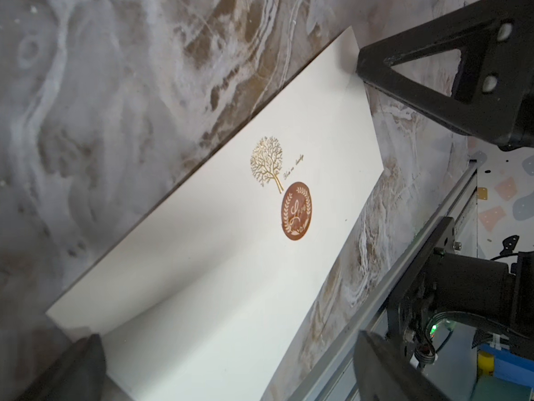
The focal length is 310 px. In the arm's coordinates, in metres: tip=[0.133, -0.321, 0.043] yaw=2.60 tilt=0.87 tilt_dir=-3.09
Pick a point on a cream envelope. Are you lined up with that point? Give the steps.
Cream envelope: at (197, 299)
Spot straight below the gripper: (174, 317)
Error right in the image ~ 0.010 m
Error up in the image ~ 0.004 m
Image right, in the arm's axes = (cos(yaw), sin(yaw)) = (cos(2.60), sin(2.60)) = (-0.857, 0.516)
Image up, in the arm's axes = (-sin(yaw), cos(yaw)) = (-0.516, -0.857)
Move = error right * image right + error up * image up = 0.010 * (-0.857, 0.516) + 0.004 * (-0.516, -0.857) = (-0.011, 0.002) m
New position = tip + move = (0.133, -0.321) + (-0.011, 0.002) = (0.122, -0.319) m
Distance to move = sqrt((-0.011)**2 + 0.002**2) = 0.011 m
Lined up (within 0.02 m)? 0.011 < 0.02, so yes
